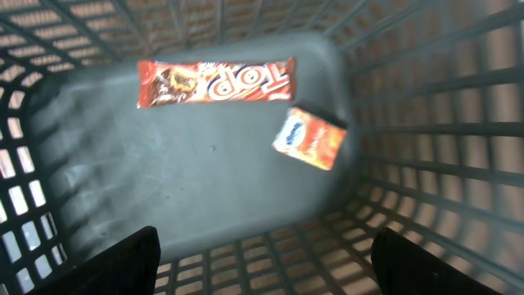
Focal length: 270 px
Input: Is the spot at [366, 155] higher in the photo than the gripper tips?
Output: Yes.
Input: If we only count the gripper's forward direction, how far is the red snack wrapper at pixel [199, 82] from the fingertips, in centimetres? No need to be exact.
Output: ~22 centimetres.
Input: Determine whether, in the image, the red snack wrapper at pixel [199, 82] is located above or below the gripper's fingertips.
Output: Above.
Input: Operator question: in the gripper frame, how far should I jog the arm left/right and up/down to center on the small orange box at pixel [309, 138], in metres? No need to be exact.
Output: Right: 0.05 metres and down: 0.05 metres.
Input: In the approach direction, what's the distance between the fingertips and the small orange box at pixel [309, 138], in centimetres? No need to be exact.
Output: ~21 centimetres.
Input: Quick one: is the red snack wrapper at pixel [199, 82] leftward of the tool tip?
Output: Yes.
